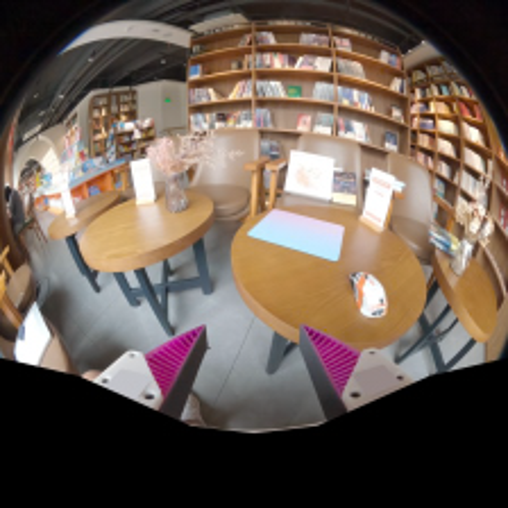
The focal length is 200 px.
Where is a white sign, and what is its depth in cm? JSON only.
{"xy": [144, 180], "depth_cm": 73.6}
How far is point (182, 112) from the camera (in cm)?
474.0
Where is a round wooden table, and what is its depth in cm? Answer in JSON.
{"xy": [284, 284], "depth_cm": 41.5}
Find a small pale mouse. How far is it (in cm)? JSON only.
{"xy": [368, 293], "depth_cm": 34.2}
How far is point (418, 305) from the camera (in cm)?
34.1
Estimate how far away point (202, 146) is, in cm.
58.1
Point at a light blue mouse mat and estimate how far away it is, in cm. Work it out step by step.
Pixel: (295, 234)
Edges: (260, 221), (341, 244)
Span in the image = sqrt((341 - 260)**2 + (244 - 221)**2) = 84 px
True span ~ 26.2 cm
Distance from the camera = focal length * true span / span in the image = 200 * 26.2 / 84 = 62.4 cm
